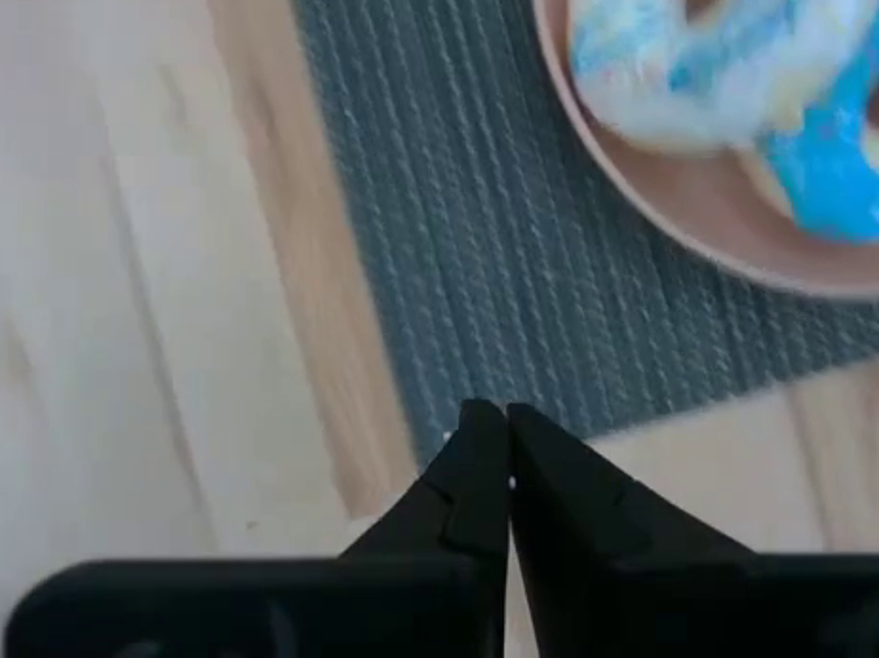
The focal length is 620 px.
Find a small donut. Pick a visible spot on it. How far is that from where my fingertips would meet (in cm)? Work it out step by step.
Where the fingertips would meet: pixel (505, 424), depth: about 10.9 cm
Small donut: pixel (706, 50), depth: about 15.3 cm
Forward = object depth - fingertip depth = 15.3 - 10.9 = 4.4 cm
Right of the fingertips: about 5.5 cm
Down from the fingertips: about -8.6 cm
Total distance = sqrt(forward^2 + right^2 + down^2) = sqrt(4.4^2 + 5.5^2 + (-8.6)^2) = 11.1 cm
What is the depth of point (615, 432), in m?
0.21
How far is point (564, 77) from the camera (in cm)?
18.2
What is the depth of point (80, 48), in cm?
20.0
